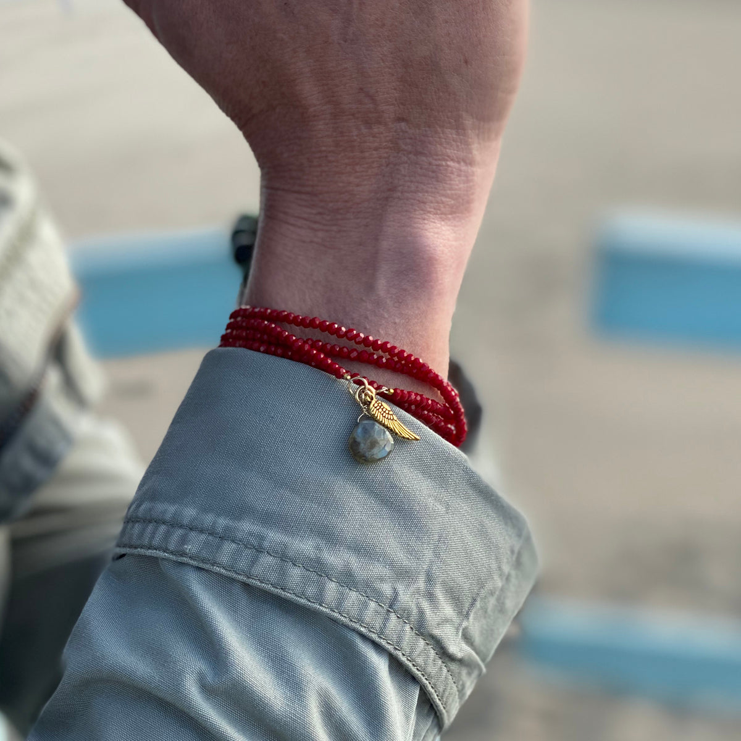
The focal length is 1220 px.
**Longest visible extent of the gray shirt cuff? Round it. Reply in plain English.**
4 inches end to end.

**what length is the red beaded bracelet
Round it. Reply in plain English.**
Probably 3 inches.

